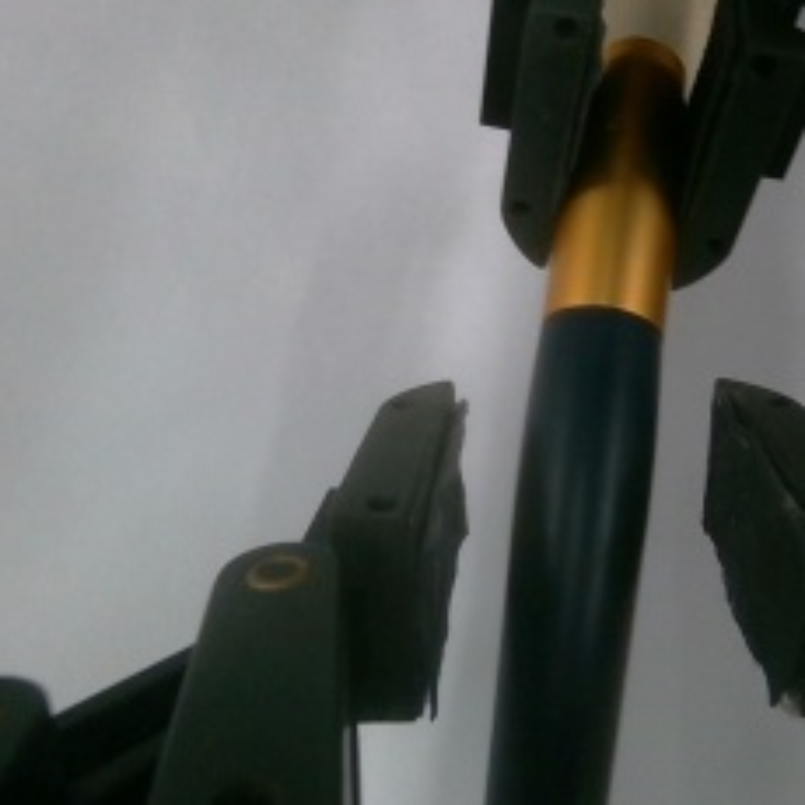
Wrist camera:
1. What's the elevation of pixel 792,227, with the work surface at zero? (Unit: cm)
0.0
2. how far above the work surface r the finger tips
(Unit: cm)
5.4
